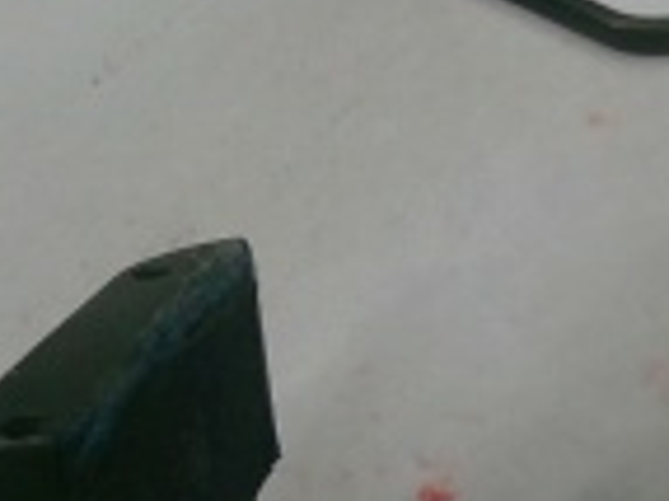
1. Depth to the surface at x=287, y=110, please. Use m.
That's 0.180m.
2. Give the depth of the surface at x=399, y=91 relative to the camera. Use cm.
About 17.5cm from the camera.
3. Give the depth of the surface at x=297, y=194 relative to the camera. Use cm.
Its depth is about 16.9cm.
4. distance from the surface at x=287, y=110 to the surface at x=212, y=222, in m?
0.024m or so.
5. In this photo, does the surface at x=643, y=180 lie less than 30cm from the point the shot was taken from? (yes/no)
Yes
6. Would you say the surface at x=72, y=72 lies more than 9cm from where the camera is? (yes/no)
Yes
